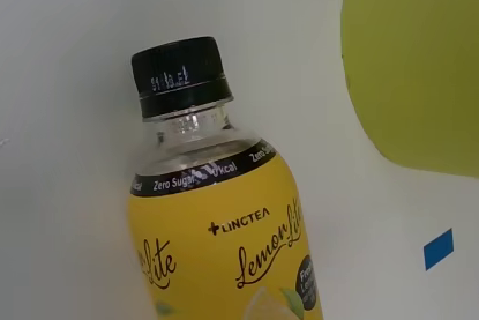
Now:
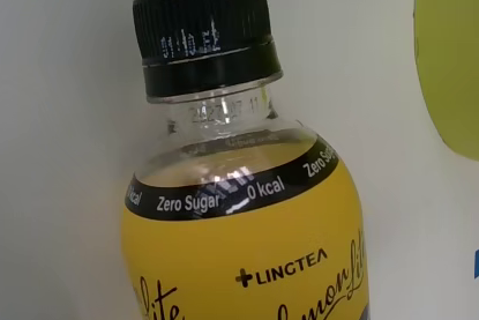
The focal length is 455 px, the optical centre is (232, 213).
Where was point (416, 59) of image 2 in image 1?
[348, 90]
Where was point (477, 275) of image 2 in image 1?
[428, 268]
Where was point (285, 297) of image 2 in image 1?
[243, 241]
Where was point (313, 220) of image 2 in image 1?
[257, 188]
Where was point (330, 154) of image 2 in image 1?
[270, 149]
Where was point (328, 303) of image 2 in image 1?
[274, 247]
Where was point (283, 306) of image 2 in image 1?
[242, 248]
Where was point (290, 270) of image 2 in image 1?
[244, 222]
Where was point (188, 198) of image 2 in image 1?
[174, 179]
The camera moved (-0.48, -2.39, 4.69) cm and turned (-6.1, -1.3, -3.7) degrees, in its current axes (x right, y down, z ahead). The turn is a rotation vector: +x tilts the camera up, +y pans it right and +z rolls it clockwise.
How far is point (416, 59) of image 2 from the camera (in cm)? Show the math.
Same point in image 1: (348, 90)
Lens distortion: small
Without the rotation = (348, 90) rotated by (6.1, 1.3, 3.7) degrees = (373, 44)
Shift in x = 373 − 416 = -43 px
Pixels from centre = 373 − 232 = 141 px
Depth = (focal length × move right − pixels from centre × move ahead) / shift = (455 × (-0.48) − 141 × 4.69) / (-43) = (-218.4 − 661.29) / (-43) = -879.69 / (-43) = 20.5 cm
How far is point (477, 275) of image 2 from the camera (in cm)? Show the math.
Same point in image 1: (428, 268)
Lens distortion: small
Without the rotation = (428, 268) rotated by (6.1, 1.3, 3.7) degrees = (436, 232)
Shift in y = 232 − 275 = -43 px
Pixels from centre = 232 − 213 = 19 px
Depth = (focal length × move down − pixels from centre × move ahead) / shift = (455 × (-2.39) − 19 × 4.69) / (-43) = (-1087.45 − 89.11) / (-43) = -1176.56 / (-43) = 27.4 cm
